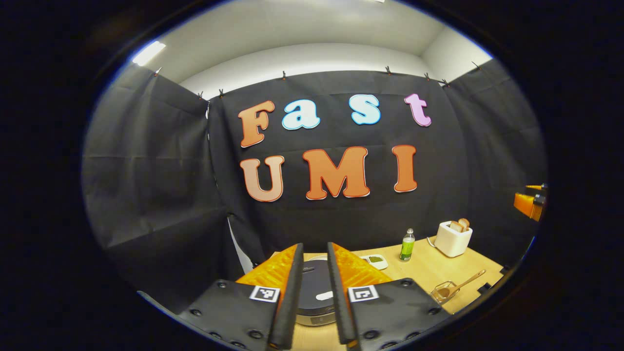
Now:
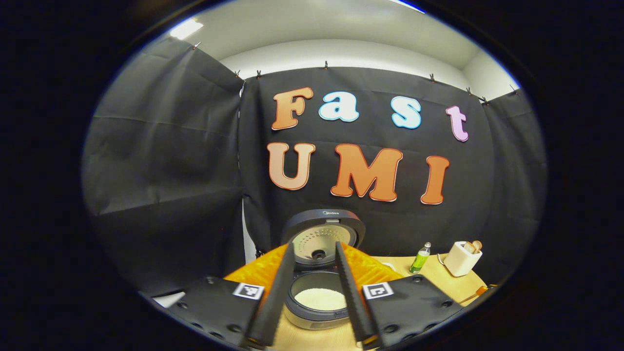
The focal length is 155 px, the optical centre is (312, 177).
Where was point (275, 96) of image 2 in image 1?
[239, 114]
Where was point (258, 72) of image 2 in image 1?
[220, 91]
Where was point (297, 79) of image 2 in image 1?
[258, 93]
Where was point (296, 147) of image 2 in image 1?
[267, 160]
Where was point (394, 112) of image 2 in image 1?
[353, 111]
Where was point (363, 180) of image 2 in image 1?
[334, 180]
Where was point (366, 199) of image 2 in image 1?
[341, 198]
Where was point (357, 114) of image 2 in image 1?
[318, 119]
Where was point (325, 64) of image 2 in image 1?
[283, 74]
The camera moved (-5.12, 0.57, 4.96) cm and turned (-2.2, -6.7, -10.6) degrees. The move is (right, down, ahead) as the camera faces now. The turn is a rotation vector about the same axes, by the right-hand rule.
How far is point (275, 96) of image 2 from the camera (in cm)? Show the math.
Same point in image 1: (239, 114)
Lens distortion: too large to triangulate
Depth by eye ≈ 92.9 cm
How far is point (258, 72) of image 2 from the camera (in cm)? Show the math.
Same point in image 1: (220, 91)
Lens distortion: too large to triangulate
Depth by eye ≈ 95.8 cm
